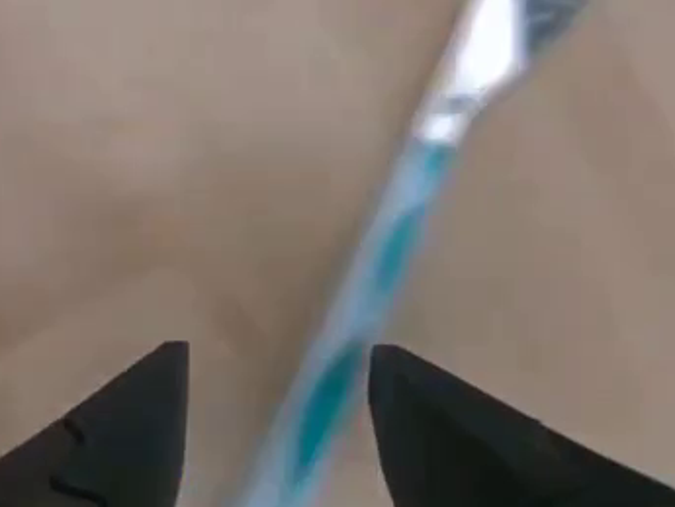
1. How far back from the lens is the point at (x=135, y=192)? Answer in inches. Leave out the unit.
4.7
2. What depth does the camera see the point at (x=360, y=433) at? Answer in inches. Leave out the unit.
5.1
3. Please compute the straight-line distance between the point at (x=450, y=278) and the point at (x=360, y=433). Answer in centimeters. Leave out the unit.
3.5
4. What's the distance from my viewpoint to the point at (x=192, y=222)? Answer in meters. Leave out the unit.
0.121
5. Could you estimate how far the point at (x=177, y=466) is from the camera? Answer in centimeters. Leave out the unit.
9.0
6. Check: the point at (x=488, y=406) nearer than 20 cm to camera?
yes
